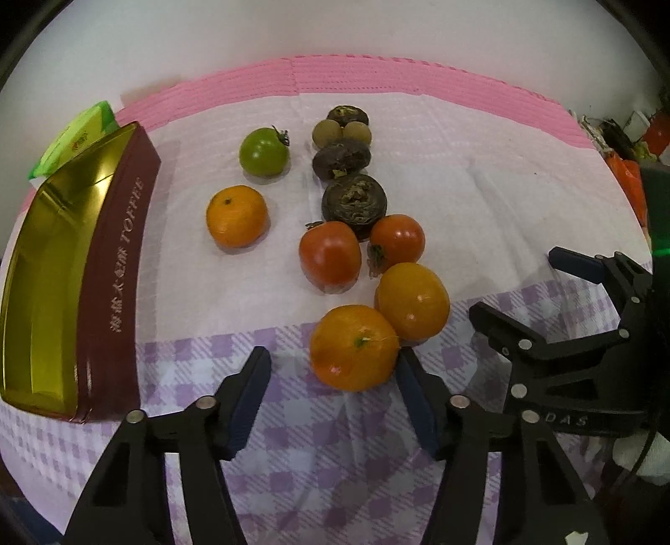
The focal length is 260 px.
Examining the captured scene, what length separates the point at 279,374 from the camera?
0.413ft

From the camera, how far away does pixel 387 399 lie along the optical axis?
123 millimetres

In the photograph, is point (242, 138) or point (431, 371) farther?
point (242, 138)

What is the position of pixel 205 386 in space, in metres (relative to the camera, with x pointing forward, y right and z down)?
(0.121, -0.069, 0.055)

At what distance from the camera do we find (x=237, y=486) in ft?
0.331

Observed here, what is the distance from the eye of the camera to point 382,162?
0.185 metres

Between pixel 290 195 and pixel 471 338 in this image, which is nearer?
pixel 471 338

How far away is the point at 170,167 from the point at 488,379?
296 millimetres

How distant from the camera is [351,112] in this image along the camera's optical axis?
181 millimetres

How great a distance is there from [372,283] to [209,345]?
0.326ft

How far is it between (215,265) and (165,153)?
15.7 centimetres

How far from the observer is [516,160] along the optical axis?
206mm

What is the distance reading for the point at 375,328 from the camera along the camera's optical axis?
0.107 metres

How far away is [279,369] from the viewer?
4.99 inches

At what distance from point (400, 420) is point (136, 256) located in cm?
19.9

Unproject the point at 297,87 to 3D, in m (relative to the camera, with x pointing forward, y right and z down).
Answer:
(0.233, -0.041, -0.228)

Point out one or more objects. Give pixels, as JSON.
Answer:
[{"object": "empty toffee tin", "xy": [55, 268]}]

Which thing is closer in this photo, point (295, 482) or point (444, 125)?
point (295, 482)
